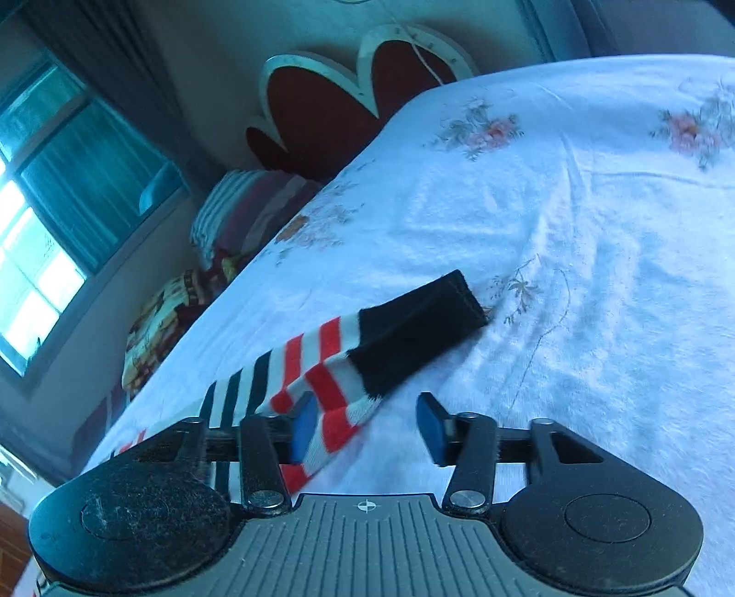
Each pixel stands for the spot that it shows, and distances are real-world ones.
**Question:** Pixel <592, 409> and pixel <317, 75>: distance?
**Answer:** Approximately 119.2 cm.

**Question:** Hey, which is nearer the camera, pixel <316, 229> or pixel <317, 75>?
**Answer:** It's pixel <316, 229>.

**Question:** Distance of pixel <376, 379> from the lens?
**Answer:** Estimated at 19.6 cm.

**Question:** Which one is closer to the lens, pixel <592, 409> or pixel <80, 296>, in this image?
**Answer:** Pixel <592, 409>, by the look of it.

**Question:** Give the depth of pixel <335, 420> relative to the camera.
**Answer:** It's about 19.2 cm away.

